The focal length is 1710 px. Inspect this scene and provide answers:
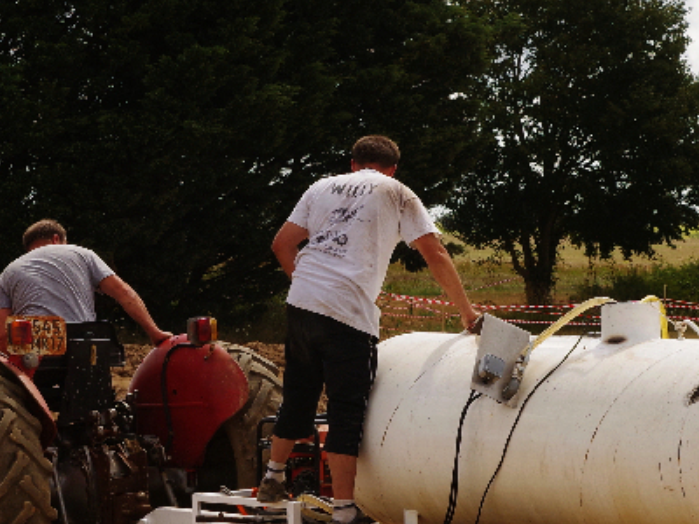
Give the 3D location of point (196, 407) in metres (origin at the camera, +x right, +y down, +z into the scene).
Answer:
(-0.87, 0.84, 9.82)

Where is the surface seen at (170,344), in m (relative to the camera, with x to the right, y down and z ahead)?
(-1.04, 0.48, 9.96)

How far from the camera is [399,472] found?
7.90 meters

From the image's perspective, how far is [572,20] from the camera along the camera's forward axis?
49586 millimetres

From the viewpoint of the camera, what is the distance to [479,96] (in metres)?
36.7

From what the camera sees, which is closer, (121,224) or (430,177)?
(121,224)

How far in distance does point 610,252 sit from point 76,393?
42.0m

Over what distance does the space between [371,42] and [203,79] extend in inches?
253

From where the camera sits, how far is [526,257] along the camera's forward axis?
162 feet

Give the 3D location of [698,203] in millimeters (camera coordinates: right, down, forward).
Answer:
(10215, -1720, 49928)

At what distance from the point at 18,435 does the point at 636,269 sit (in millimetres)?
41803

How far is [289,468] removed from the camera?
892 cm

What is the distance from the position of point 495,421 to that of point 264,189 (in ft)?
79.9

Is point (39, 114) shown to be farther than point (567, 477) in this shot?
Yes

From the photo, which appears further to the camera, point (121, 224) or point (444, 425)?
point (121, 224)

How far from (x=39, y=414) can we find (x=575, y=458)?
3.21 m

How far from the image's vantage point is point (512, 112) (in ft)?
162

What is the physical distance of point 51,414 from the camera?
9082 millimetres

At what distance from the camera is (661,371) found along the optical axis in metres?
7.09

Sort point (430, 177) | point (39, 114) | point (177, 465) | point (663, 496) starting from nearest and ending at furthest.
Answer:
point (663, 496)
point (177, 465)
point (39, 114)
point (430, 177)

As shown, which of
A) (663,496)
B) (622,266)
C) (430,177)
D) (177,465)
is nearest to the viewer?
(663,496)

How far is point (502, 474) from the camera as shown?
752 cm

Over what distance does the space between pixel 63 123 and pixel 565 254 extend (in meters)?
30.0
